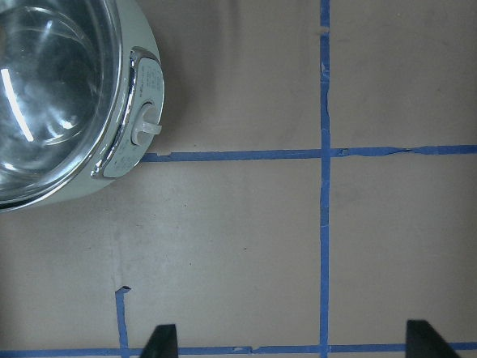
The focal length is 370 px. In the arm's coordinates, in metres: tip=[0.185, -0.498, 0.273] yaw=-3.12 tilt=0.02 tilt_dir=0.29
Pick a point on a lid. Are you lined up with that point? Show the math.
Lid: at (60, 50)
Spot straight below the gripper: (277, 221)
Error right in the image ≈ -0.209 m
Error up in the image ≈ 0.182 m
Image right, in the arm's axes = (cos(yaw), sin(yaw)) = (cos(-3.12), sin(-3.12)) = (-1.000, -0.022)
Image up, in the arm's axes = (-sin(yaw), cos(yaw)) = (0.022, -1.000)
Move = error right × image right + error up × image up = -0.209 × (-1.000, -0.022) + 0.182 × (0.022, -1.000) = (0.213, -0.177) m
Target = tip + move = (0.185, -0.498) + (0.213, -0.177) = (0.398, -0.675) m
Length of the move = √(0.213² + (-0.177)²) = 0.277 m
Lined up (within 0.02 m)? 0.277 ≥ 0.02, so no
